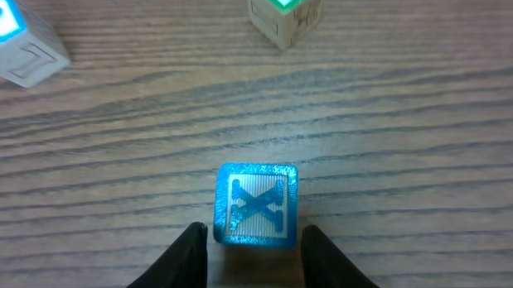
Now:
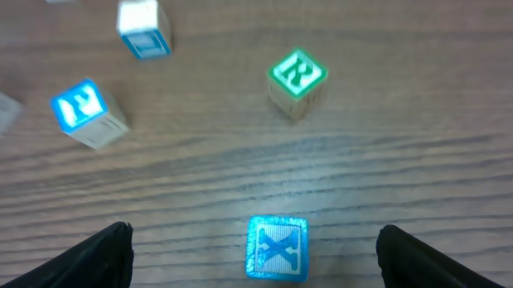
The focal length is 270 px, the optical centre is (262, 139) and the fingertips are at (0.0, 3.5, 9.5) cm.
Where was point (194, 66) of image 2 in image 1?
out of view
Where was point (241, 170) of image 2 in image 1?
[214, 112]
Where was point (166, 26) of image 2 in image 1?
out of view
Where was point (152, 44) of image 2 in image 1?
out of view
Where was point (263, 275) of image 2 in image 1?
[238, 239]
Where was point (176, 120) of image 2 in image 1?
[131, 50]
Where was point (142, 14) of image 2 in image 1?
out of view
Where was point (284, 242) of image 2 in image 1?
[265, 196]
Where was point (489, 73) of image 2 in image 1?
out of view
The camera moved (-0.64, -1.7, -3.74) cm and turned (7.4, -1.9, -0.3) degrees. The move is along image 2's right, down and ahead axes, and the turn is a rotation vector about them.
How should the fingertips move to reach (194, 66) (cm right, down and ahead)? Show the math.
Same point in image 1: out of view, so can't triangulate
Estimated depth ≈ 21.6 cm
Right of the camera = (x - centre x) * depth / focal length = (194 - 262) * 21.6 / 270 = -5.4 cm
Down from the camera = (y - centre y) * depth / focal length = (66 - 139) * 21.6 / 270 = -5.8 cm
From the fingertips = (right, down, depth) - fingertips = (-5.4, -5.8, 21.6) - (0.0, 3.5, 9.5) = (-5.4, -9.3, 12.1) cm
Between the fingers? no
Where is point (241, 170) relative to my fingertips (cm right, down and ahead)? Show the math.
Same point in image 1: (214, 112)
Lens distortion: small
Corrected for the turn = (214, 112) rotated by (-7.4, 1.9, 0.3) degrees = (223, 147)
Shift in y = 147 - 170 = -23 px
Pixels from centre = 147 - 139 = 8 px
Depth = (focal length * move down - pixels from centre * move ahead) / shift = (270 * (-1.7) - 8 * (-3.74)) / (-23) = (-459 - (-29.92)) / (-23) = -429.08 / (-23) = 18.7 cm
Right of the camera = (x - centre x) * depth / focal length = (241 - 262) * 18.7 / 270 = -1.5 cm
Down from the camera = (y - centre y) * depth / focal length = (170 - 139) * 18.7 / 270 = 2.1 cm
From the fingertips = (right, down, depth) - fingertips = (-1.5, 2.1, 18.7) - (0.0, 3.5, 9.5) = (-1.5, -1.4, 9.2) cm
Between the fingers? no
